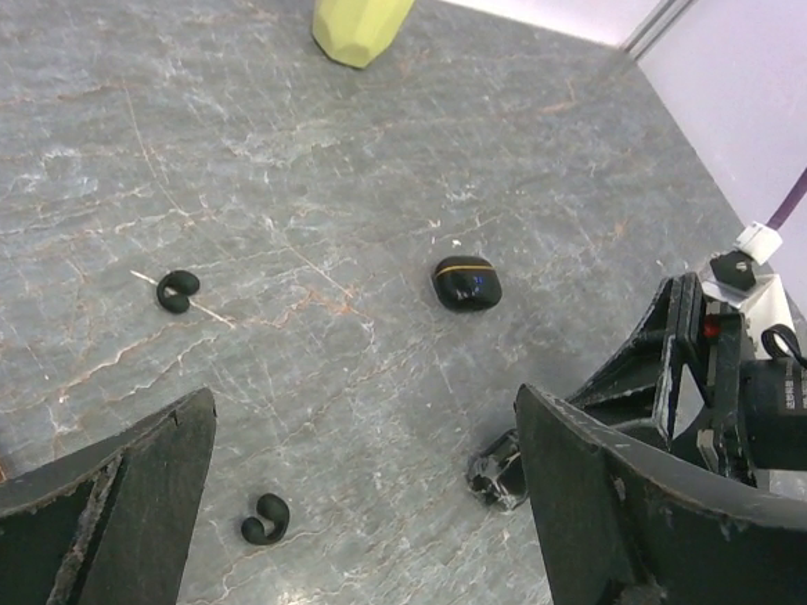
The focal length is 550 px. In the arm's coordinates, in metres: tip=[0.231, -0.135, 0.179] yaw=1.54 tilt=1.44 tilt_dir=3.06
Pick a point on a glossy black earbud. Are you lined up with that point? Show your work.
Glossy black earbud: pixel (273, 508)
Spot straight below the gripper: (243, 522)
Gap right in the picture ≈ 0.014 m
Gap up in the picture ≈ 0.008 m
Picture right, in the arm's axes = (cos(yaw), sin(yaw)) = (cos(1.54), sin(1.54)) = (0.031, 1.000)
Picture up, in the arm's axes = (-sin(yaw), cos(yaw)) = (-1.000, 0.031)
Move = gap right × picture right + gap up × picture up = 0.014 × (0.031, 1.000) + 0.008 × (-1.000, 0.031) = (-0.008, 0.014) m
New position = tip + move = (0.231, -0.135) + (-0.008, 0.014) = (0.223, -0.121) m
Length of the move = √((-0.008)² + 0.014²) = 0.016 m
Lined up (within 0.02 m)? 0.016 < 0.02, so yes
